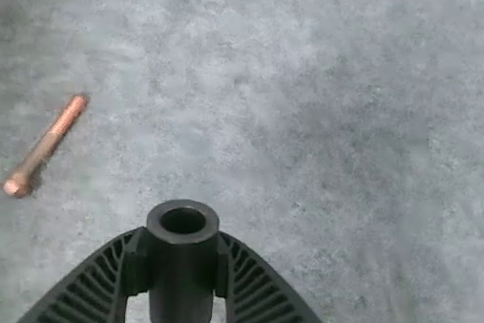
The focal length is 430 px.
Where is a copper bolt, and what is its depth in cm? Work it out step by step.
Location: (16, 185)
Endpoints: (9, 195), (87, 99)
Apparent size = √((87 − 9)² + (195 − 99)²) = 124 px
Actual size ≈ 7.5 cm
Depth = focal length × actual size / apparent size = 430 × 7.5 / 124 = 26.0 cm
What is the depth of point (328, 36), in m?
0.266
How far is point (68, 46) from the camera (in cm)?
28.5
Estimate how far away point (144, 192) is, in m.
0.264
